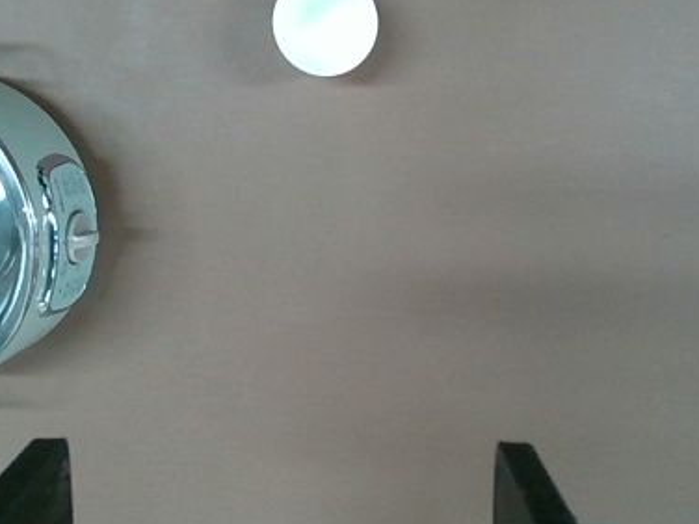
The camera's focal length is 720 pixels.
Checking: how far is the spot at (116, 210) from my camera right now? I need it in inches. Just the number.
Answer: 24.6
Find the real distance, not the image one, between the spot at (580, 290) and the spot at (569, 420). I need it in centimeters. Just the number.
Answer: 12.0
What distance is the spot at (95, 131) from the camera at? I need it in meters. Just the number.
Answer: 0.611
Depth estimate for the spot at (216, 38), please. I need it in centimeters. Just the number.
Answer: 59.7
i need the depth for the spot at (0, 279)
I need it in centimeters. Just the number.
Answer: 55.4
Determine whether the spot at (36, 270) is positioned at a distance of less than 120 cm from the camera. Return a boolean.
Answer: True
